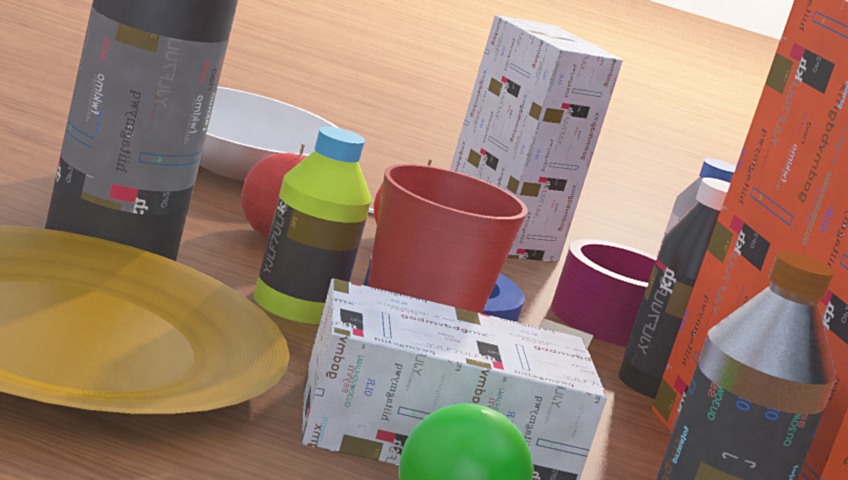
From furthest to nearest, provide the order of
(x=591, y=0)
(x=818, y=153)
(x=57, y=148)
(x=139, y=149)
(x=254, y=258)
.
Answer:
1. (x=591, y=0)
2. (x=57, y=148)
3. (x=254, y=258)
4. (x=139, y=149)
5. (x=818, y=153)

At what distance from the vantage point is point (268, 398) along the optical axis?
0.87 meters

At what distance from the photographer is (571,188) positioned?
4.101 feet

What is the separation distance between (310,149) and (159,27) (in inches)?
15.22

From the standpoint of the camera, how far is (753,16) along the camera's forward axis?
320.7 centimetres

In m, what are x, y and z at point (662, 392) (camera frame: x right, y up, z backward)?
(0.154, -0.099, -1.005)

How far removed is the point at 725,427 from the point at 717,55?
2.01m

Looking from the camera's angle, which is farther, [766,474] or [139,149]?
[139,149]

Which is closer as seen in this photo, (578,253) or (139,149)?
(139,149)

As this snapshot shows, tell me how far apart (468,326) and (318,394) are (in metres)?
0.10

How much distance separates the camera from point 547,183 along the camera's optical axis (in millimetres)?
1236

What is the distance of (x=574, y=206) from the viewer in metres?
1.26

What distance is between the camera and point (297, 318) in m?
0.99

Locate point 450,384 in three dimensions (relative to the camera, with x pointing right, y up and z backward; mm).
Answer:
(14, -76, -822)

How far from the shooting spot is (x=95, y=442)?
2.519 feet

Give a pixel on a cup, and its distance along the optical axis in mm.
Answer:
(442, 237), 918 mm

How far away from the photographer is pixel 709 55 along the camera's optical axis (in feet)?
8.82

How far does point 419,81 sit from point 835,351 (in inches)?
40.55

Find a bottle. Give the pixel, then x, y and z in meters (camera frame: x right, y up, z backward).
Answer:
(315, 228), at (-0.068, 0.007, -0.974)
